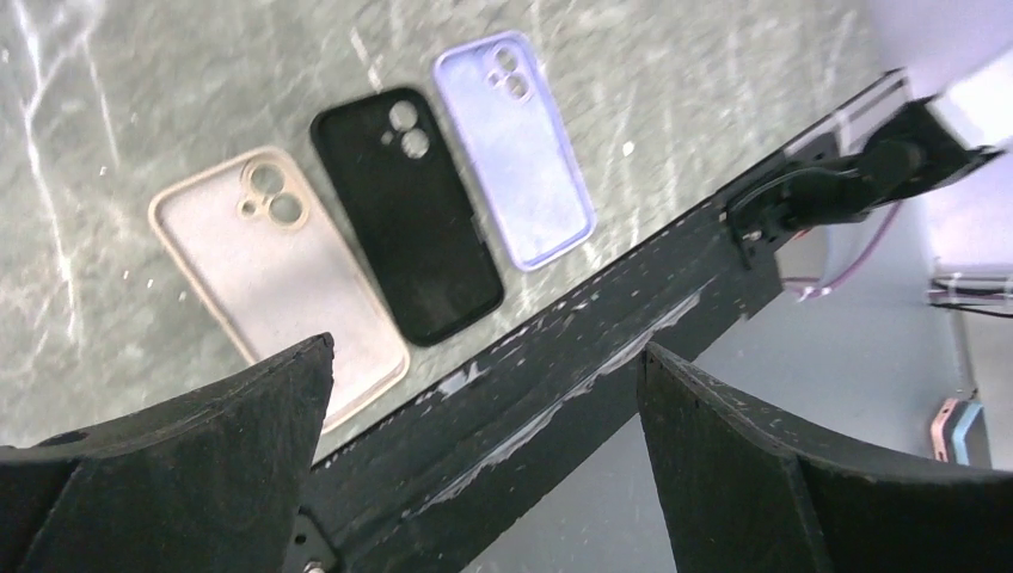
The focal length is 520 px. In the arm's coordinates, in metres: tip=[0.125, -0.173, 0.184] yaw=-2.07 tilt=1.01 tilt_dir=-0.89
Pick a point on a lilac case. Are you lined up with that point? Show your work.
Lilac case: pixel (490, 82)
Where the gripper would land if lowered straight down: (338, 319)
Error right in the image ≈ 0.096 m
Error up in the image ≈ 0.157 m
Image right, in the arm's axes = (cos(yaw), sin(yaw)) = (cos(-2.07), sin(-2.07)) = (-0.479, -0.878)
Image up, in the arm's axes = (-sin(yaw), cos(yaw)) = (0.878, -0.479)
Move = error right × image right + error up × image up = 0.096 × (-0.479, -0.878) + 0.157 × (0.878, -0.479) = (0.092, -0.159) m
Target = tip + move = (0.125, -0.173) + (0.092, -0.159) = (0.217, -0.332) m
Distance to move = √(0.092² + (-0.159)²) = 0.184 m
Lined up (within 0.02 m)? 0.184 ≥ 0.02, so no
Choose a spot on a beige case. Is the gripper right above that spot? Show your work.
Beige case: pixel (262, 256)
Where the gripper would land if lowered straight down: (338, 319)
Error right in the image ≈ -0.041 m
Error up in the image ≈ 0.036 m
Image right, in the arm's axes = (cos(yaw), sin(yaw)) = (cos(-2.07), sin(-2.07)) = (-0.479, -0.878)
Image up, in the arm's axes = (-sin(yaw), cos(yaw)) = (0.878, -0.479)
Move = error right × image right + error up × image up = -0.041 × (-0.479, -0.878) + 0.036 × (0.878, -0.479) = (0.051, 0.019) m
Target = tip + move = (0.125, -0.173) + (0.051, 0.019) = (0.176, -0.154) m
Distance to move = √(0.051² + 0.019²) = 0.054 m
Lined up (within 0.02 m)? 0.054 ≥ 0.02, so no
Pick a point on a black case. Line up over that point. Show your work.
Black case: pixel (403, 193)
Where the gripper would land if lowered straight down: (338, 319)
Error right in the image ≈ 0.037 m
Error up in the image ≈ 0.077 m
Image right, in the arm's axes = (cos(yaw), sin(yaw)) = (cos(-2.07), sin(-2.07)) = (-0.479, -0.878)
Image up, in the arm's axes = (-sin(yaw), cos(yaw)) = (0.878, -0.479)
Move = error right × image right + error up × image up = 0.037 × (-0.479, -0.878) + 0.077 × (0.878, -0.479) = (0.050, -0.069) m
Target = tip + move = (0.125, -0.173) + (0.050, -0.069) = (0.175, -0.242) m
Distance to move = √(0.050² + (-0.069)²) = 0.085 m
Lined up before moving (within 0.02 m)? 0.085 ≥ 0.02, so no
